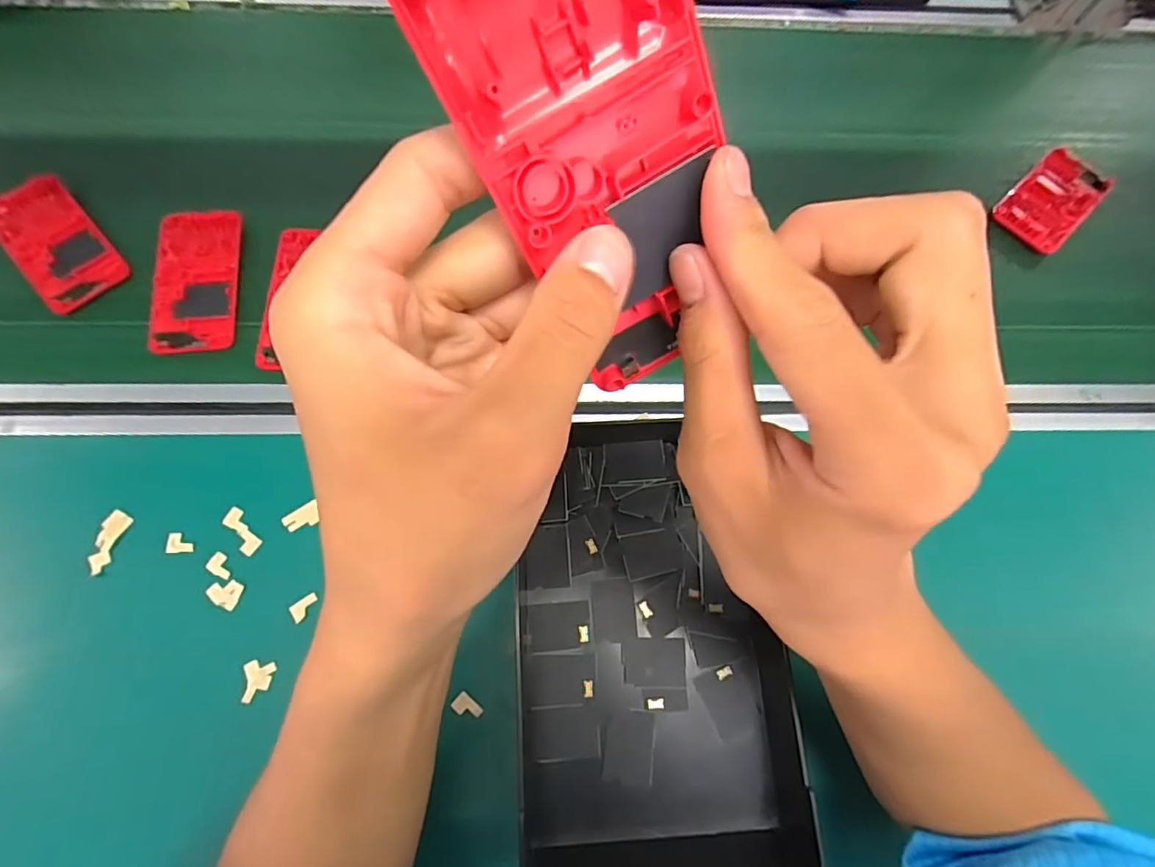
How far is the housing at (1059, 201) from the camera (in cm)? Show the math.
Endpoints: (1085, 163), (1017, 238)
Real span ~ 9.2 cm
Apparent span = sqrt((1085 - 1017)**2 + (238 - 163)**2) = 101 px
Focal length ~ 540 px
Distance = focal length * real span / apparent span = 540 * 9.2 / 101 = 49.2 cm
